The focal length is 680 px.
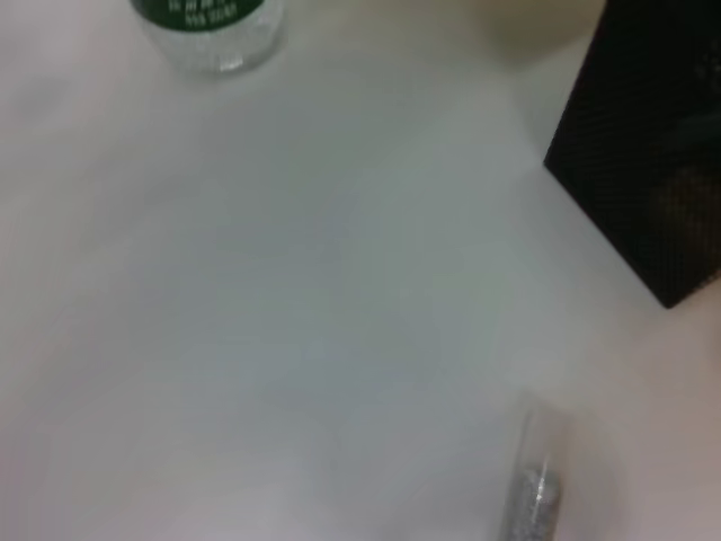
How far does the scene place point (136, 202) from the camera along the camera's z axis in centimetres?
26.3

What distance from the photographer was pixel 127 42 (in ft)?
0.957

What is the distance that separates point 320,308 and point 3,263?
0.393ft

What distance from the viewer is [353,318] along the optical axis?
0.242 meters

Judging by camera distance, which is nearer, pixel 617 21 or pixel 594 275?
pixel 617 21

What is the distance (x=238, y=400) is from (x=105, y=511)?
53mm

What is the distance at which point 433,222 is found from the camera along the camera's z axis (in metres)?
0.255

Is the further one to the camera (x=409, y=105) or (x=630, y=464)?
(x=409, y=105)

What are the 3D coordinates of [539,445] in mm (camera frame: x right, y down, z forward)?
(56, 57, 224)

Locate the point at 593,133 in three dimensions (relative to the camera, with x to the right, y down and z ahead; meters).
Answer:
(0.073, -0.045, 0.223)

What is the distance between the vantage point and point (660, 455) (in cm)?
22.1

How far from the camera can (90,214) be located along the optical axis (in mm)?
262

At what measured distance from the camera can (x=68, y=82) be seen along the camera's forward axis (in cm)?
28.5

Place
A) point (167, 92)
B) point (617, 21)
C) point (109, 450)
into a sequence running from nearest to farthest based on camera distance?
1. point (617, 21)
2. point (109, 450)
3. point (167, 92)

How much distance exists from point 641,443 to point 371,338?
9.5cm

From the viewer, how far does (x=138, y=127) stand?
0.276 m

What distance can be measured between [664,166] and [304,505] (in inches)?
5.95

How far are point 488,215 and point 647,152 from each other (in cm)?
6.5

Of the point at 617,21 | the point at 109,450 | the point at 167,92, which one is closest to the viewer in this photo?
the point at 617,21

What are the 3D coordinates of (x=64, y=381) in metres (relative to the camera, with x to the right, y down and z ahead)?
(-0.105, 0.038, 0.238)

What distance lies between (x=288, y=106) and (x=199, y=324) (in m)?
0.096

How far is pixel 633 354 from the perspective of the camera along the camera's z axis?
23.4 cm
